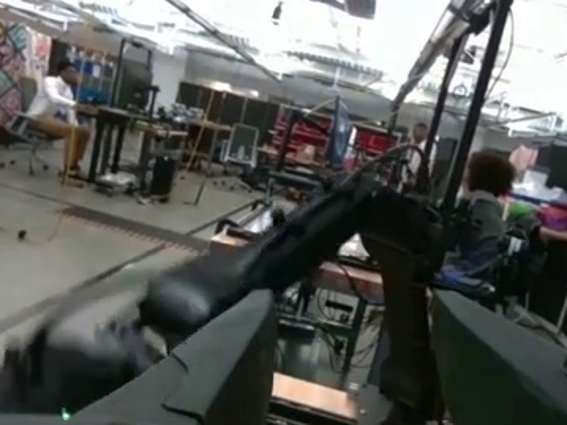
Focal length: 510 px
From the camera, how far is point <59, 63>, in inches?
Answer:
Close to 222.3in.
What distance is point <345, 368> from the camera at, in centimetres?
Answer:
About 283.9cm.
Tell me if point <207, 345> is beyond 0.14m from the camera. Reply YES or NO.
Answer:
NO
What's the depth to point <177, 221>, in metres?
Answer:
That's 5.364m.
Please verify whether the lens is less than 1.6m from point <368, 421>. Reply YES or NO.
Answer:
YES
